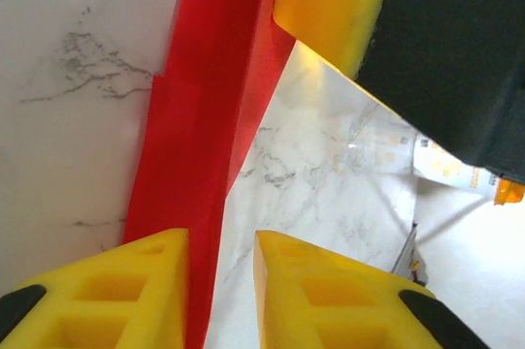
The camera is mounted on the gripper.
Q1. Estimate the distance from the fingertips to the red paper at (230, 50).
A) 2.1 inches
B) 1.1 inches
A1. A

